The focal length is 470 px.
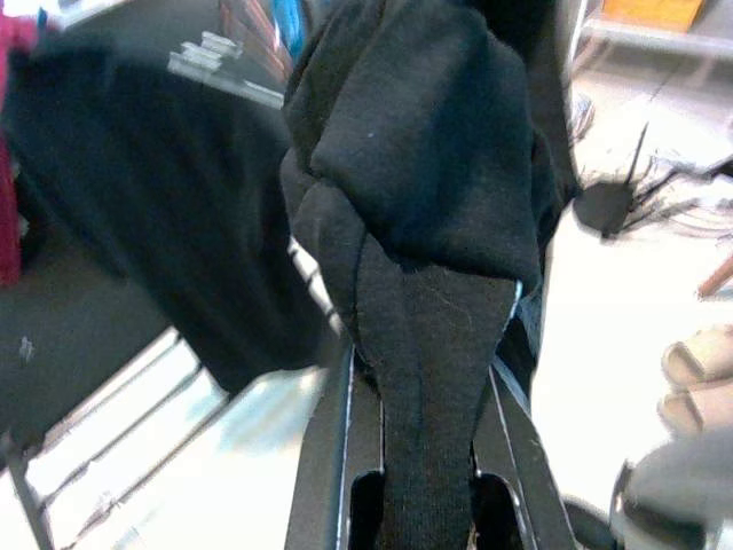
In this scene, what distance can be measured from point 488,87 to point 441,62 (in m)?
0.01

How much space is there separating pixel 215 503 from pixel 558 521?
1.00m

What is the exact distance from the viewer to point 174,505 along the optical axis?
0.92 metres

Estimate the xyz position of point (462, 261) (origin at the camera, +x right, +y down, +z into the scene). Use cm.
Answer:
(1.7, -0.2, 8.8)

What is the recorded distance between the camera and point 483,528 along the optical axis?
0.07 m

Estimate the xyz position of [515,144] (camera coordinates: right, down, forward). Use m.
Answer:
(0.030, -0.027, 0.097)

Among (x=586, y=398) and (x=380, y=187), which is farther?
(x=586, y=398)

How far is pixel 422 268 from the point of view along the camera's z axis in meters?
0.09

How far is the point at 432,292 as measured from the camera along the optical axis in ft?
0.28

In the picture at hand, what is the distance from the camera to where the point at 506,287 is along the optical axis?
0.09m

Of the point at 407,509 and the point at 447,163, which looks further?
the point at 447,163

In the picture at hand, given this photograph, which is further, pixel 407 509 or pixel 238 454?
pixel 238 454

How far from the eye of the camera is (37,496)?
958mm

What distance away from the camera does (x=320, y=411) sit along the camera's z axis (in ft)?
0.25

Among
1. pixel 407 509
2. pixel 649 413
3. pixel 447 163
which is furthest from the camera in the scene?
pixel 649 413

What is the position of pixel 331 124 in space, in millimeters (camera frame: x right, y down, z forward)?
(-8, -29, 91)

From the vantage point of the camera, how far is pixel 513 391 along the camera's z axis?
0.08 m

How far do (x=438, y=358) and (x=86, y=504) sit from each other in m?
1.14

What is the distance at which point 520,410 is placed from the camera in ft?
0.24

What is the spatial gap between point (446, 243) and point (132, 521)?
1.07 metres

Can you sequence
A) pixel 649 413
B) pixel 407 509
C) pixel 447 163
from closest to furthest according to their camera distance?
pixel 407 509 < pixel 447 163 < pixel 649 413
